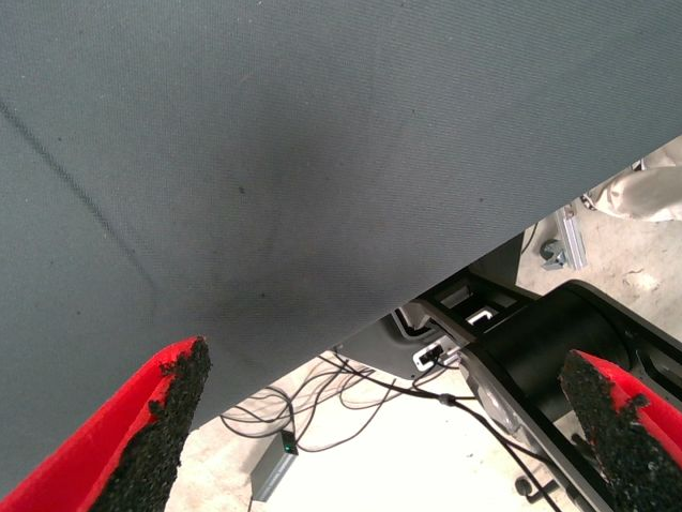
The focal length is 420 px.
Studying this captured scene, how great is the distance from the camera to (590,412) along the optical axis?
8.7cm

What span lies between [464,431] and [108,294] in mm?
1626

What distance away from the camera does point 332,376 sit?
1289 mm

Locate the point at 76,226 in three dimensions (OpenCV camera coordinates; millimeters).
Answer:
(-95, -11, 150)

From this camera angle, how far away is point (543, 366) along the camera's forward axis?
1.465ft

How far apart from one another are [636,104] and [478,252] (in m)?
0.103

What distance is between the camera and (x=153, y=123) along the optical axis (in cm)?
14.4

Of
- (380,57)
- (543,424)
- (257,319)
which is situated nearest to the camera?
(380,57)

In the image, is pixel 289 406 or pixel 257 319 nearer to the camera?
pixel 257 319

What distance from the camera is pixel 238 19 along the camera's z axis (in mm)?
140

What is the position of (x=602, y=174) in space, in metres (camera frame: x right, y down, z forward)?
(0.130, -0.041, 0.204)

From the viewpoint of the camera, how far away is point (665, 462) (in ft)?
0.217

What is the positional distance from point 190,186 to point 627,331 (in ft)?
1.524

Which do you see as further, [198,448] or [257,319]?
[198,448]

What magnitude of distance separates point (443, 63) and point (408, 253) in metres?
0.080

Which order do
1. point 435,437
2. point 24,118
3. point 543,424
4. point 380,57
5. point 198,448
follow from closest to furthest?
point 24,118
point 380,57
point 543,424
point 198,448
point 435,437

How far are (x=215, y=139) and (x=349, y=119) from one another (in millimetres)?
51

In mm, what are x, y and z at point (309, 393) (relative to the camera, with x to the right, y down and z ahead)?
(-96, 427, 1289)

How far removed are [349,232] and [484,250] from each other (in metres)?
0.070

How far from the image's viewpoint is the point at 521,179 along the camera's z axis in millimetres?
193

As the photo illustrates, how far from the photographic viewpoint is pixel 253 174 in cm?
16.0

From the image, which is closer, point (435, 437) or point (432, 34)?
point (432, 34)

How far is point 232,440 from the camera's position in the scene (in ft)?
4.224
